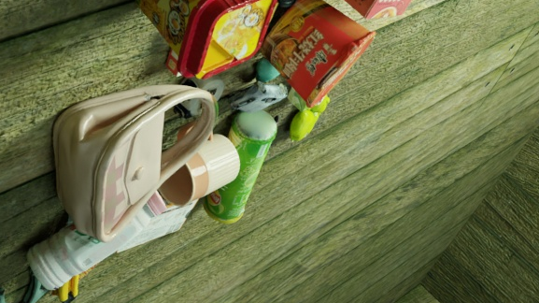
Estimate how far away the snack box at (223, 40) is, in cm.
110.0
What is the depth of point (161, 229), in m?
1.279
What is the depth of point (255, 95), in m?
1.260
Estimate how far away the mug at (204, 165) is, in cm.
126.4
